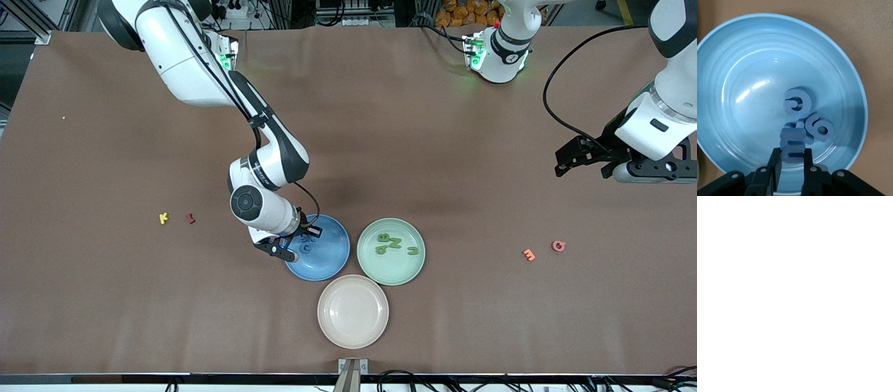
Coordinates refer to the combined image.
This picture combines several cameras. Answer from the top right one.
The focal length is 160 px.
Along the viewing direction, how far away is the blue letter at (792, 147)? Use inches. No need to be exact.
Roughly 6 in.

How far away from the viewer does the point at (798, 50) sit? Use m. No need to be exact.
0.16 m or so.

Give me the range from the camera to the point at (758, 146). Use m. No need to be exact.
About 0.20 m.

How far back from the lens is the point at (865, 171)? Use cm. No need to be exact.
18 cm, roughly.

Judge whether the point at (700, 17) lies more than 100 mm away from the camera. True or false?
True.

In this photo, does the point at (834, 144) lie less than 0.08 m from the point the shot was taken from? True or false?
False.

